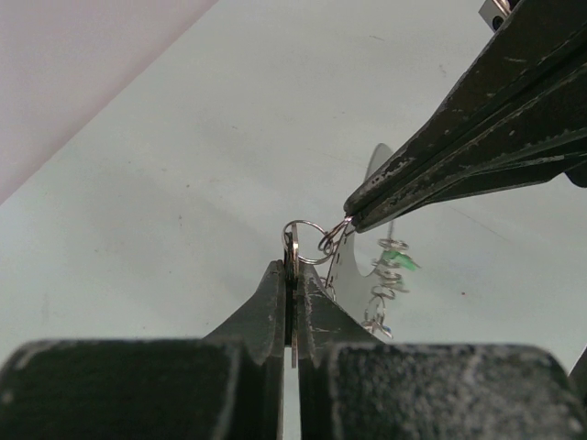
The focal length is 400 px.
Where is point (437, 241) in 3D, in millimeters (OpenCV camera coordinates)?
(150, 22, 408)

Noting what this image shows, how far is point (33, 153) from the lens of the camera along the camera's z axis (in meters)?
0.604

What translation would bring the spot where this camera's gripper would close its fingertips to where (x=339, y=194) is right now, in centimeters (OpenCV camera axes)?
(5.4, -4.9, 31.3)

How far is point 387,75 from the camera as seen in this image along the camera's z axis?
1.723 feet

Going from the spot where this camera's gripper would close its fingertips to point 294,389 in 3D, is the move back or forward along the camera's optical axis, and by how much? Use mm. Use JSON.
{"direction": "back", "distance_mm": 63}

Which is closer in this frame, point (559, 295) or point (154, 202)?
point (559, 295)

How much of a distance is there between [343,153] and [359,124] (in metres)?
0.048

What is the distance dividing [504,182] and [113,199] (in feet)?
1.701

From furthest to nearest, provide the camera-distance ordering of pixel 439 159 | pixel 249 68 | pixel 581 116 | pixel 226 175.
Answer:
pixel 249 68 > pixel 226 175 > pixel 439 159 > pixel 581 116

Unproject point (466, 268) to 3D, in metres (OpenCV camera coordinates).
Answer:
(0.172, 0.048, 0.389)

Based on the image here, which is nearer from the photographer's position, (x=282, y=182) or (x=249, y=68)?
(x=282, y=182)

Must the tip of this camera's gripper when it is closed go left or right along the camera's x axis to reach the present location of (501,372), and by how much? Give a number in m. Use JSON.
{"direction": "right", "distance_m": 0.017}

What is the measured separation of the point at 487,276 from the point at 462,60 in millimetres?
290

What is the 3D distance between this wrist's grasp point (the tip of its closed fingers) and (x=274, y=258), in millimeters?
298

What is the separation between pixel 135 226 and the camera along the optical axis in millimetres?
515

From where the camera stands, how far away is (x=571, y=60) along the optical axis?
0.298ft

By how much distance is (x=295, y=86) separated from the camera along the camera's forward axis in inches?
21.93

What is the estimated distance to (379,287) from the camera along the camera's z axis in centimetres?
39.9

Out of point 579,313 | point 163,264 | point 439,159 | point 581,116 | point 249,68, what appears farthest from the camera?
point 249,68

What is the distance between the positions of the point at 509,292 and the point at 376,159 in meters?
0.194

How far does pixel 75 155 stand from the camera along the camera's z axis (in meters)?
0.605

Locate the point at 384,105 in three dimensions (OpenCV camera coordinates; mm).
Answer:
(117, -146, 503)

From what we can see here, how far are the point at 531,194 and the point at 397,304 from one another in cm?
18.3

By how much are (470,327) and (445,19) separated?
16.64 inches

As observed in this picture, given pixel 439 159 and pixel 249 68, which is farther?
pixel 249 68

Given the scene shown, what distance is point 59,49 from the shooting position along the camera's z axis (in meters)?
0.559

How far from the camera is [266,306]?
9.8 cm
